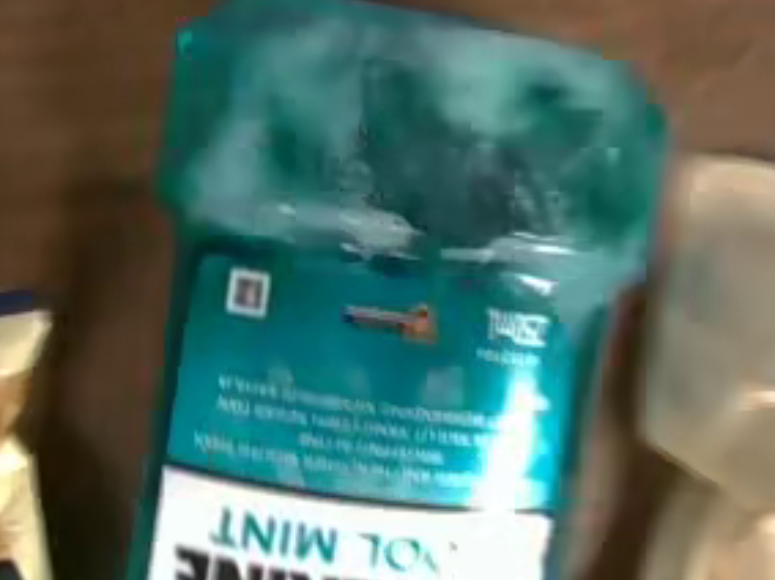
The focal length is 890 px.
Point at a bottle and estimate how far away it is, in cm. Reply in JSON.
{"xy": [376, 400], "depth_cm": 12.2}
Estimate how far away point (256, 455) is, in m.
0.121
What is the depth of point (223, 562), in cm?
12.0
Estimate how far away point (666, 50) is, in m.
0.168
